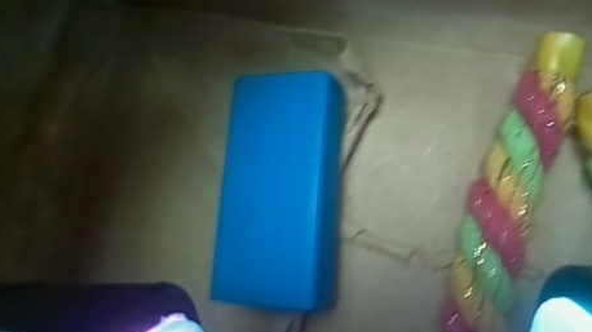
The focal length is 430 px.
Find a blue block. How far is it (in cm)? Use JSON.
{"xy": [274, 261], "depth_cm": 10.6}
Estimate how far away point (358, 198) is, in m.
0.125
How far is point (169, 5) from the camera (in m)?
0.141
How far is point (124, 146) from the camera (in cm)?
14.0
